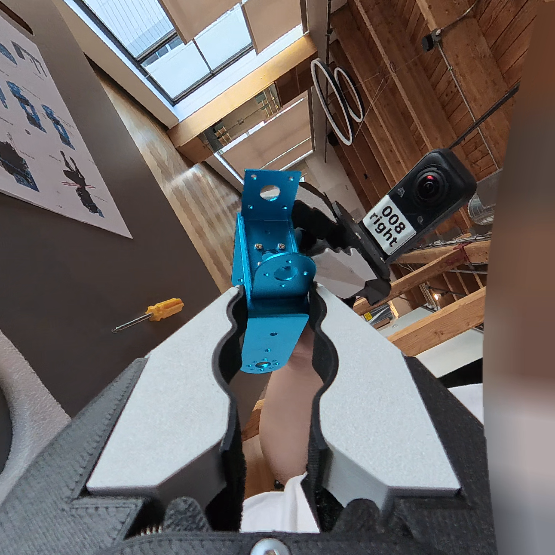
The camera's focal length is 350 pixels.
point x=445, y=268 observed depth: 4.57 meters.
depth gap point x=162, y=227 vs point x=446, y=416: 0.47 meters.
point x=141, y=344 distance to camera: 0.33 meters.
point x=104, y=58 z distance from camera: 4.30 meters.
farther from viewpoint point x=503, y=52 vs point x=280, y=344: Point x=503, y=52.
